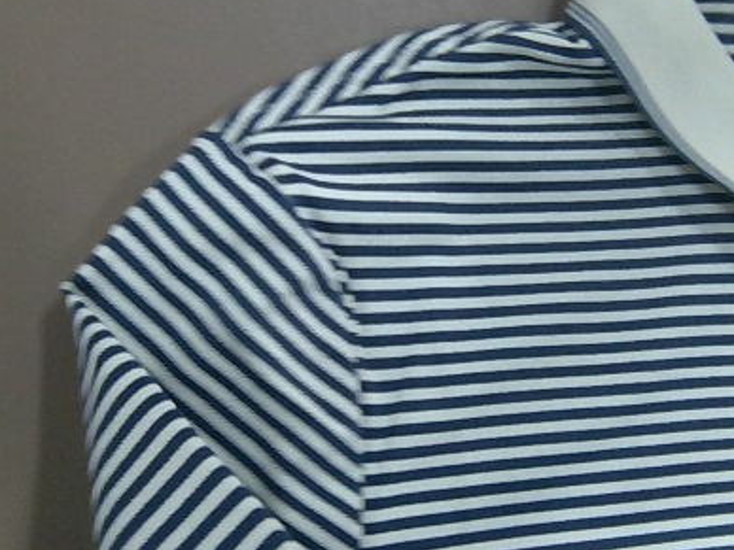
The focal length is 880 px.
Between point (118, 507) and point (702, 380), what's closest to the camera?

point (118, 507)

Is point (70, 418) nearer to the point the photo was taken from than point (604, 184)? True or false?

true

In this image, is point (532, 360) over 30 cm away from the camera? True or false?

false

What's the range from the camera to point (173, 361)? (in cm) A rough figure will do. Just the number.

20

